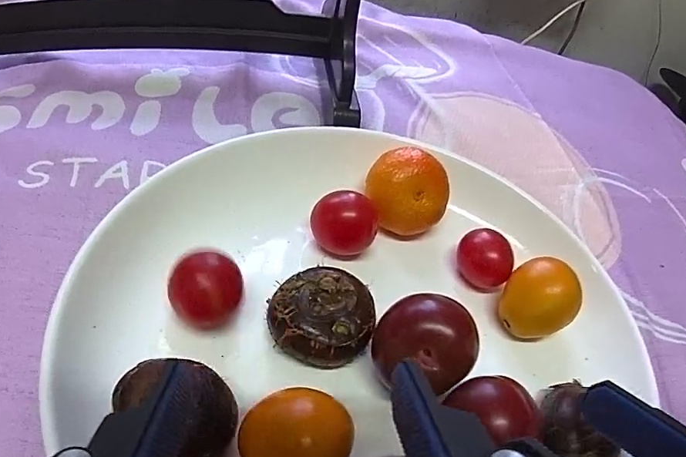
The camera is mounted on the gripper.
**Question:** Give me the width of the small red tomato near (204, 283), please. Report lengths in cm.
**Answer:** about 2.9 centimeters

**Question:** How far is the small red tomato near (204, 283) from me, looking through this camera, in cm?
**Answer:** about 17.6 centimeters

